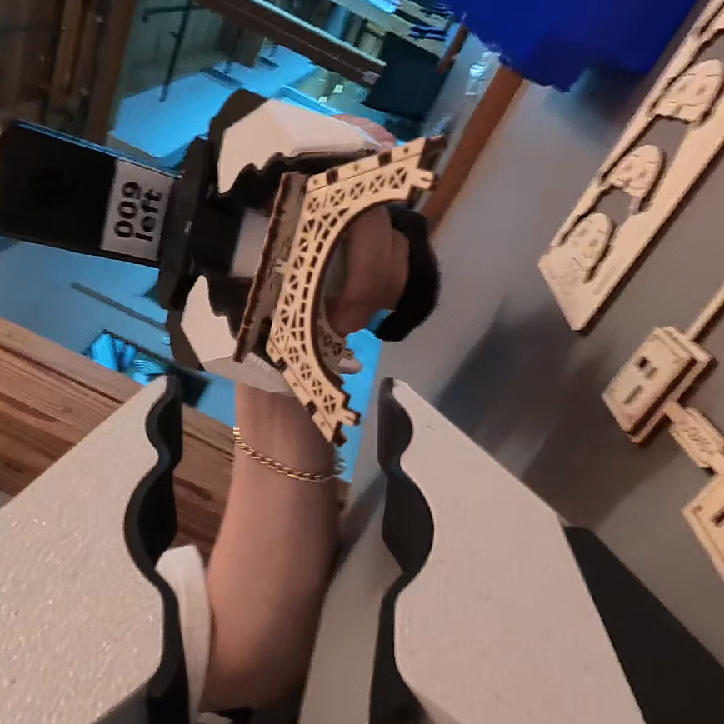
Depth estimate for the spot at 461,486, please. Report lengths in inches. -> 3.9 inches
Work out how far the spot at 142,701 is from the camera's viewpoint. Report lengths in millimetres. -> 63 millimetres
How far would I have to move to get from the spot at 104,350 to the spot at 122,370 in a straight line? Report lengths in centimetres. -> 17.6 centimetres
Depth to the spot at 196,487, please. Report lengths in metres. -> 0.875 metres
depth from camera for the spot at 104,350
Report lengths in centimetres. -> 412.8 centimetres
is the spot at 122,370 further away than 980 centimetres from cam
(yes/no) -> no
